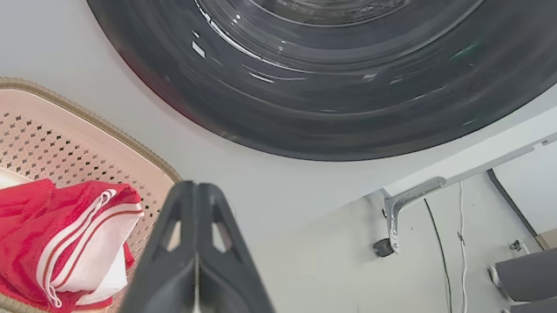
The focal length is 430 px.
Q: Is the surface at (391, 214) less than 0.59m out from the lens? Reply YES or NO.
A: NO.
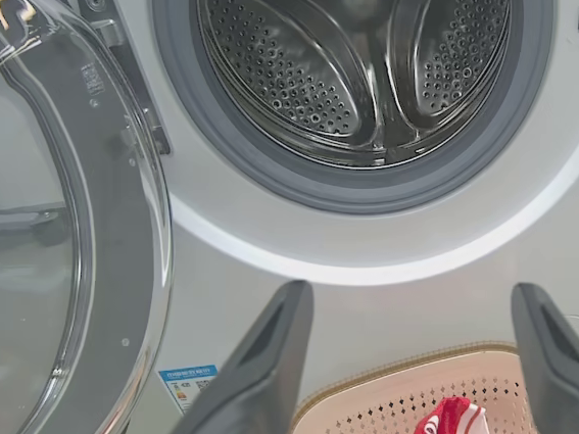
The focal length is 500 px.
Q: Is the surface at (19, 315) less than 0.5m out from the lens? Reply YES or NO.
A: YES.
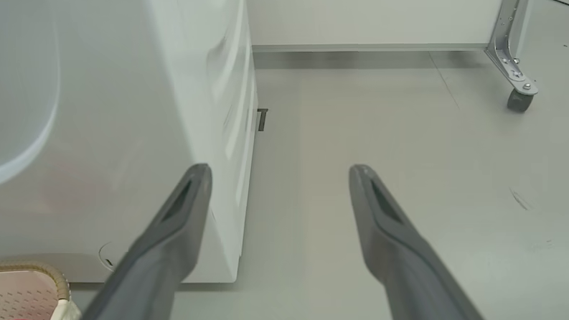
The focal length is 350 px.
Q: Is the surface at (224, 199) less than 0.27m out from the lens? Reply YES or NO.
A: NO.
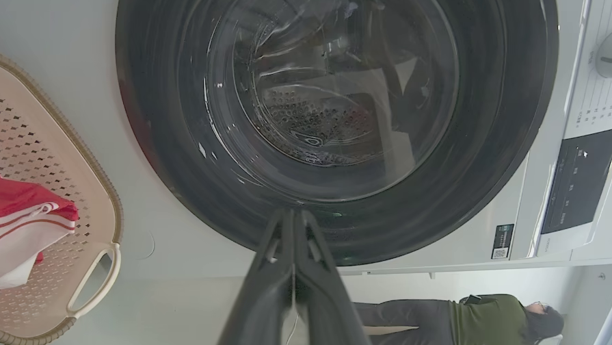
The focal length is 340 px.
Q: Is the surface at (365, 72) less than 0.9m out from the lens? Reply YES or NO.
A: YES.
